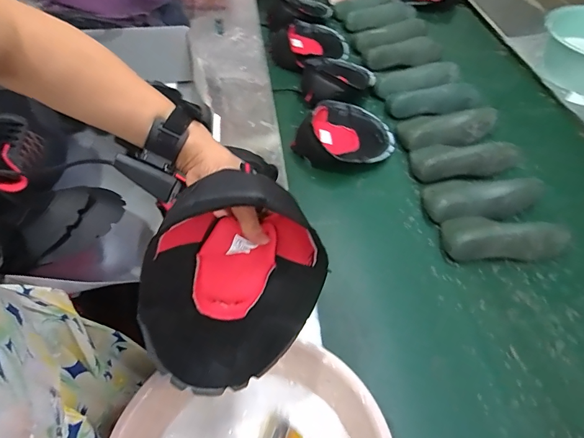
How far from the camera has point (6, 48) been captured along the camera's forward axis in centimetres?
34.2

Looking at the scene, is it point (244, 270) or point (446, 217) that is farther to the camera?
point (446, 217)

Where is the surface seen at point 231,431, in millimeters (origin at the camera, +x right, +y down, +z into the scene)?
(-79, 275, 506)

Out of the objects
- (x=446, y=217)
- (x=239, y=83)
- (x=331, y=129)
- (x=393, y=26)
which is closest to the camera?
(x=446, y=217)

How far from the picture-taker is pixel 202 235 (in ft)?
1.313

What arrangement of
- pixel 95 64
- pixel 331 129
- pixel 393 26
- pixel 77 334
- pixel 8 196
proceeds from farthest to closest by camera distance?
pixel 393 26 > pixel 331 129 > pixel 8 196 > pixel 77 334 > pixel 95 64

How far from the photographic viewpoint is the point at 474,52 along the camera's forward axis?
1.310 m

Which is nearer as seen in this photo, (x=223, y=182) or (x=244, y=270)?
(x=223, y=182)

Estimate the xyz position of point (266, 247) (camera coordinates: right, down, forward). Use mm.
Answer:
(-27, 30, 418)

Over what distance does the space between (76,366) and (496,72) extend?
1.347m

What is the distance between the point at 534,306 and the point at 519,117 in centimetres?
56.9

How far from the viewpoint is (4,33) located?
33.7 centimetres

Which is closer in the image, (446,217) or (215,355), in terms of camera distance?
(215,355)

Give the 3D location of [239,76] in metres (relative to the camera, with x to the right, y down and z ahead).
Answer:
(-0.149, -0.405, 1.113)

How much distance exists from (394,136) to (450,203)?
0.259 meters

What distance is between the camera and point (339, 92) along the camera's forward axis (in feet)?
3.272

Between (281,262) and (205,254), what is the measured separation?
8.2 centimetres

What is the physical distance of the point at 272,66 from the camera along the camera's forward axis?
119.0cm

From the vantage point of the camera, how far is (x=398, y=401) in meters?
0.598

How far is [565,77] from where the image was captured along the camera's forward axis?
1.150 m

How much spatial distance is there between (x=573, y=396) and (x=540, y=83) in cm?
92.9

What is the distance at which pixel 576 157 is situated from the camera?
99.2cm

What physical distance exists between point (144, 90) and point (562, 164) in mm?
999
